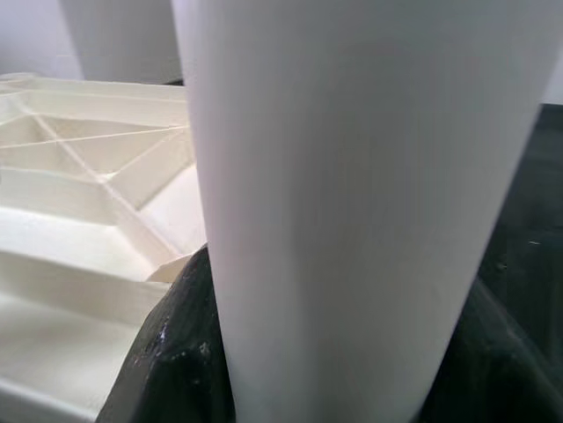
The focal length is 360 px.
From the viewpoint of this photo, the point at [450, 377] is 5.8 centimeters away.
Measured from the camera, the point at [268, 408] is 6.0 centimeters away.
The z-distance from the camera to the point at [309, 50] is 4.4 centimeters.
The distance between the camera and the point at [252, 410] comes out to 6.1 centimeters.
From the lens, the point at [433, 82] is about 4.5 centimeters away.
